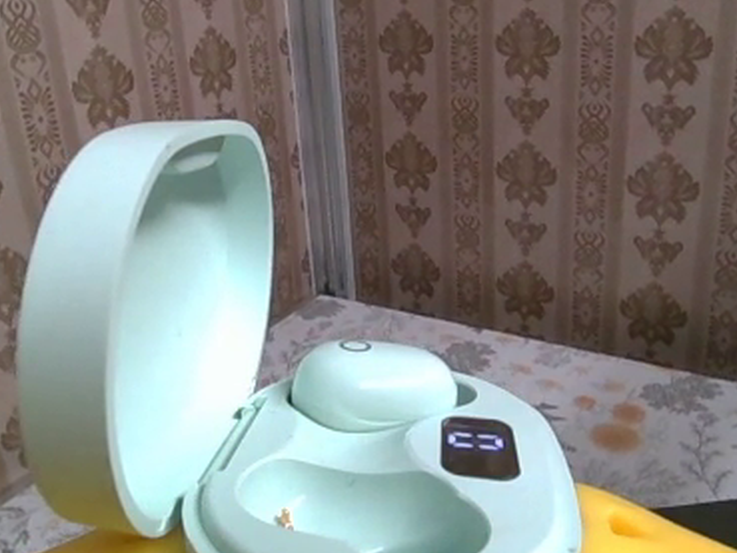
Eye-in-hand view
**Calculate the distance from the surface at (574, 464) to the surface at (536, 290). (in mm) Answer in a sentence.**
It's about 281 mm.

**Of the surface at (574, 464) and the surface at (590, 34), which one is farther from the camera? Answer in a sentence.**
The surface at (590, 34) is the more distant one.

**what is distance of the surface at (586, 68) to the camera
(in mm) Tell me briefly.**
750 mm from the camera.

